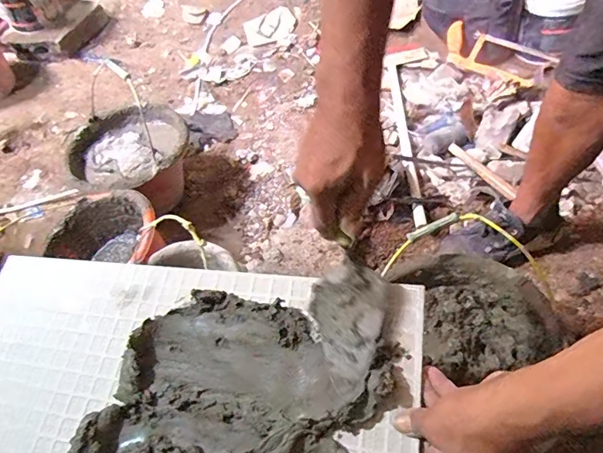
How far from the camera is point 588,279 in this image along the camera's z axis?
840 mm

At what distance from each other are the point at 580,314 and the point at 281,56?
1.162m

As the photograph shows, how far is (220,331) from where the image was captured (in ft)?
1.655

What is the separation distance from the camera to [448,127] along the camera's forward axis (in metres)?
1.116

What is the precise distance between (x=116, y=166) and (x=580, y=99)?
0.926 m

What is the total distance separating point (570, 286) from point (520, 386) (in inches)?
24.24

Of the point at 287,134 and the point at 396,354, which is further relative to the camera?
the point at 287,134

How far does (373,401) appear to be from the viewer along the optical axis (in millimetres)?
429

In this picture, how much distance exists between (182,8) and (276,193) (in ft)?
3.143

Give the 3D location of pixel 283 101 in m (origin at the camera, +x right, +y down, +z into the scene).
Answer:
(-0.060, -0.393, 1.381)

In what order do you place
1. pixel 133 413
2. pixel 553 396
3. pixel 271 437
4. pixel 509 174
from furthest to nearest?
pixel 509 174 → pixel 133 413 → pixel 271 437 → pixel 553 396

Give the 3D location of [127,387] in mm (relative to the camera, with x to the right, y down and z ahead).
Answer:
(-201, 186, 484)

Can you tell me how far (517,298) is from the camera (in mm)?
642

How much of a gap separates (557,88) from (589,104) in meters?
0.050

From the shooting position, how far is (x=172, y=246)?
82.5 centimetres

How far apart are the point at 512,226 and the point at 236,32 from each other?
1.198m

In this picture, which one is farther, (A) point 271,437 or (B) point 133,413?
(B) point 133,413

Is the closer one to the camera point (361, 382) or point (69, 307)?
point (361, 382)

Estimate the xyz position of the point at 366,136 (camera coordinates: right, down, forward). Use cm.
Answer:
(5.8, -8.2, 40.1)

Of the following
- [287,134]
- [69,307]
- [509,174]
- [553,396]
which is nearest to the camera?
[553,396]

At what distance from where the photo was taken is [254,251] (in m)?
1.068

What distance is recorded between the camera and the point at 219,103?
138.1cm

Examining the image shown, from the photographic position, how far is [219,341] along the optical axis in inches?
19.68
